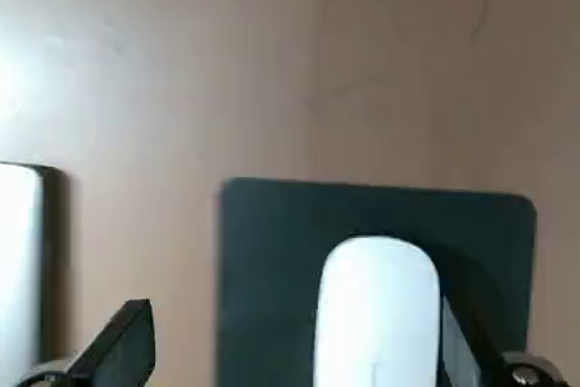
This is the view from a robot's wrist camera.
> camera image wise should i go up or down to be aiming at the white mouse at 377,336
The gripper should go down.
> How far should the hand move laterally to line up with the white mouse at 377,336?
Something like 3 cm to the right.
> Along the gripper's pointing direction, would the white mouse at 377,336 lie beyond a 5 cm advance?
Yes
